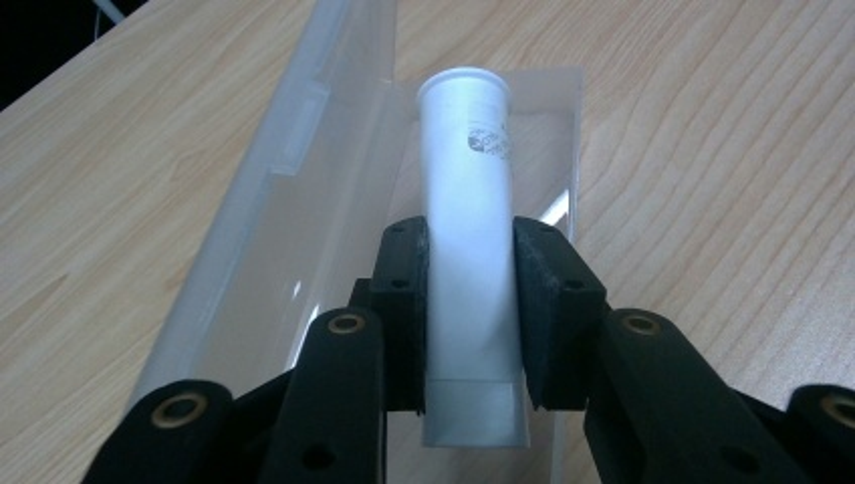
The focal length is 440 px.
Q1. From this photo, how wide is the white tube in mm? Return JSON.
A1. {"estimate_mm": 18}

Q2. From the camera, how far is the white tube in mm? Return JSON.
A2. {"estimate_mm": 97}

